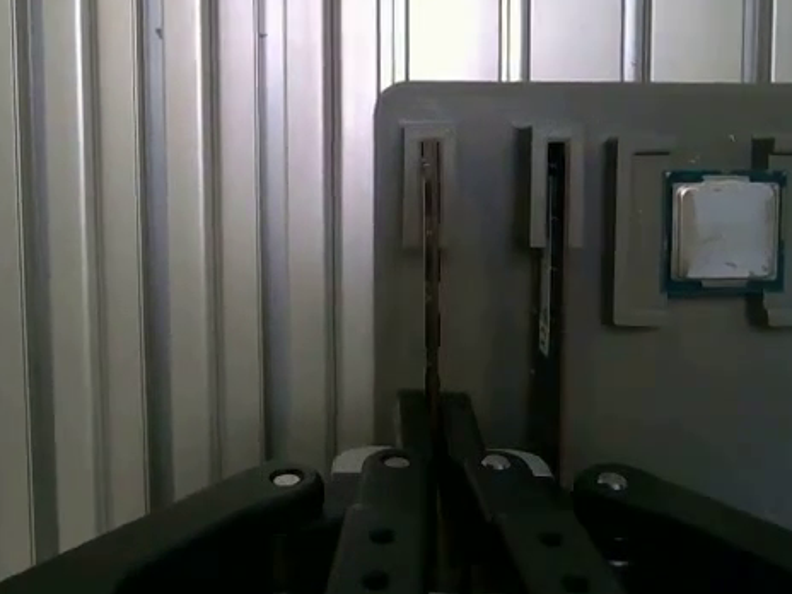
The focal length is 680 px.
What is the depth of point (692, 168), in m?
0.20
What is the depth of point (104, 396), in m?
0.22
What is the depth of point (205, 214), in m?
0.22
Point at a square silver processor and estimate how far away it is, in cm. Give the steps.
Location: (726, 234)
Edges: (673, 229), (779, 229)
Size in the image = 779 - 673 = 106 px
Real size ≈ 3.2 cm
Distance = focal length · real size / size in the image = 680 · 3.2 / 106 = 20.5 cm
